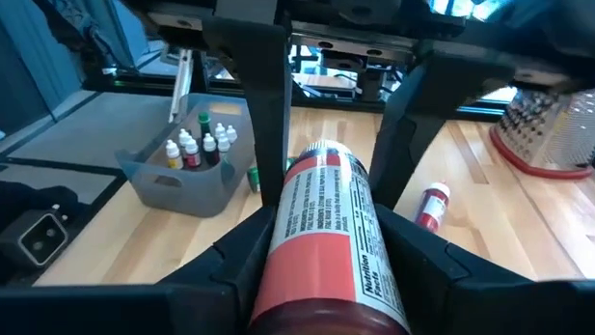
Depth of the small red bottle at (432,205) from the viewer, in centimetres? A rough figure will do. It's about 38 centimetres away.
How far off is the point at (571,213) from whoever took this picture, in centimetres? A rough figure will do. It's 42 centimetres away.
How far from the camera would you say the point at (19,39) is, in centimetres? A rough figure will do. Close to 210 centimetres.
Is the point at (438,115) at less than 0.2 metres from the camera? yep
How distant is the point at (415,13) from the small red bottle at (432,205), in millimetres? Approximately 317 millimetres.
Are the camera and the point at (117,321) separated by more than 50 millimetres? nope
